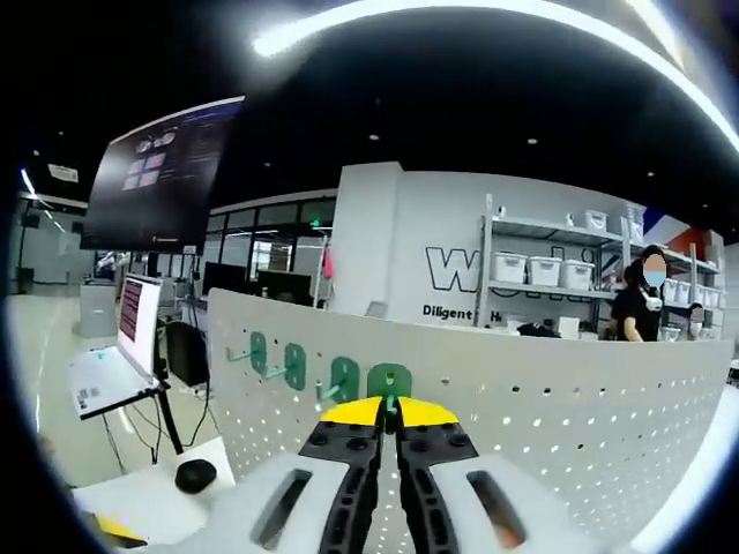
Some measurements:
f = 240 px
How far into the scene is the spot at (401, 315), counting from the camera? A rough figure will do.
It's roughly 2.7 m from the lens.
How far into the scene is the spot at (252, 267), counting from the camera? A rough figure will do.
It's roughly 3.9 m from the lens.
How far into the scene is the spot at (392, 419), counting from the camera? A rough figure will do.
It's roughly 0.1 m from the lens.
